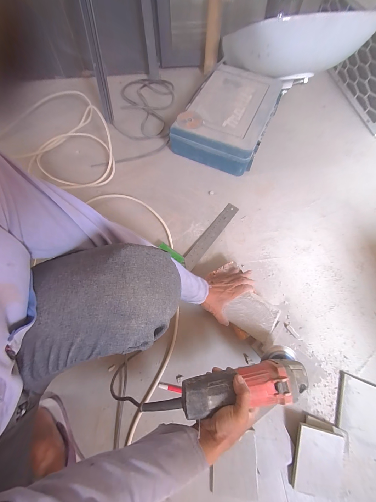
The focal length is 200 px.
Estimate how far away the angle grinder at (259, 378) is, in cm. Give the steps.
Opposite edges: (182, 393), (306, 372)
Physical size: about 23.4 cm
Apparent size = sqrt((306 - 182)^2 + (393 - 372)^2) = 126 px
Distance = focal length * physical size / apparent size = 200 * 23.4 / 126 = 37.1 cm
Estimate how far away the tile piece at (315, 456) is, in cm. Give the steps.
Opposite edges: (323, 430), (315, 496)
Physical size: about 14.4 cm
Apparent size = sqrt((323 - 315)^2 + (496 - 430)^2) = 66 px
Distance = focal length * physical size / apparent size = 200 * 14.4 / 66 = 43.6 cm
